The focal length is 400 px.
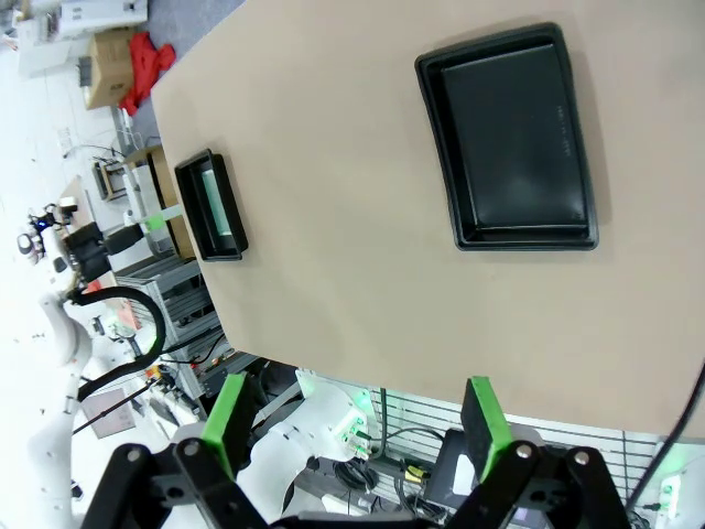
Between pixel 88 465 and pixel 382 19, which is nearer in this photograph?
pixel 382 19

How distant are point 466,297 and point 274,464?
0.545 meters

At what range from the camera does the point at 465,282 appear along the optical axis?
1.373 feet

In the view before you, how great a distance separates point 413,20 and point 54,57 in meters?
3.290

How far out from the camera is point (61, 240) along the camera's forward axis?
498 mm

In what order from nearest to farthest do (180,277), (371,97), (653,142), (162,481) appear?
(162,481) < (653,142) < (371,97) < (180,277)

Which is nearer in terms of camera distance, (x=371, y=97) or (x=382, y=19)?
(x=382, y=19)

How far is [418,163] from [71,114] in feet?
11.066

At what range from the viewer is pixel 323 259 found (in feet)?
1.798

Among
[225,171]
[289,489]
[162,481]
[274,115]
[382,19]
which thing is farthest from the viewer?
[289,489]

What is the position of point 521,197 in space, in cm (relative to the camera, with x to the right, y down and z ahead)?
(15.9, -7.3, 34.1)

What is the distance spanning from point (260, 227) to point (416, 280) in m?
0.280

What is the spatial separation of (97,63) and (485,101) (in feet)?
9.176

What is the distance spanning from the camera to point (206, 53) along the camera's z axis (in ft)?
1.749

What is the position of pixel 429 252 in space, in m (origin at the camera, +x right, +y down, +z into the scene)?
(0.086, -0.025, 0.434)

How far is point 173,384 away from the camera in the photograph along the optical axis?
1748 mm

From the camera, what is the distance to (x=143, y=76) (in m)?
2.133

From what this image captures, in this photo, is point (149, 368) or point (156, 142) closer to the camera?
point (149, 368)

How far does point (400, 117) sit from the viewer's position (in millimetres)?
387

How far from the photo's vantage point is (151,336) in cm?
163.5

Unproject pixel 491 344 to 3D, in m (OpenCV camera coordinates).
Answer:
(0.160, 0.078, 0.426)

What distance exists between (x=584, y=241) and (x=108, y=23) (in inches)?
113.27

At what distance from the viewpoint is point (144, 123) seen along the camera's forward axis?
2.506 metres
